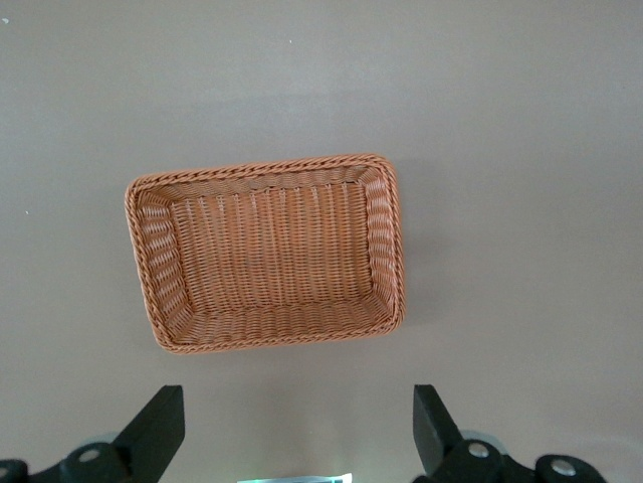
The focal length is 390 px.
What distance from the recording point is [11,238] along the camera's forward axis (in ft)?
1.81

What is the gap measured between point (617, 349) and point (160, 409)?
718mm

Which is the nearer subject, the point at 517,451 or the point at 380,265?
the point at 380,265

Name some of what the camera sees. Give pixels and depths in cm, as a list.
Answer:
- brown basket [262,173]: 48.5 cm

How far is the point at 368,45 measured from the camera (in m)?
0.51

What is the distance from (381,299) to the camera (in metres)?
0.56

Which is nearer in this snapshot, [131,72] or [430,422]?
[430,422]

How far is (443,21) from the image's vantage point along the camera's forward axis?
0.50 metres

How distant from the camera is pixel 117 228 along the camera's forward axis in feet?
1.81

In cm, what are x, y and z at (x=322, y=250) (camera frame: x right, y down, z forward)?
(-0.4, 0.6, 56.4)

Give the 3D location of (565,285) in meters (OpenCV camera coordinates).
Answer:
(0.366, 0.060, 0.587)

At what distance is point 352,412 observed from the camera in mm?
624

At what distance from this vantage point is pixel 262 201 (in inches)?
21.50

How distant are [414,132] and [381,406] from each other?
42.3cm

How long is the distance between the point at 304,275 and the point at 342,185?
5.52 inches

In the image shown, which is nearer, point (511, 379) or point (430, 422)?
point (430, 422)

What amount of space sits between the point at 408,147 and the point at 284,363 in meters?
0.37

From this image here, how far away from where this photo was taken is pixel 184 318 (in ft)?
1.84
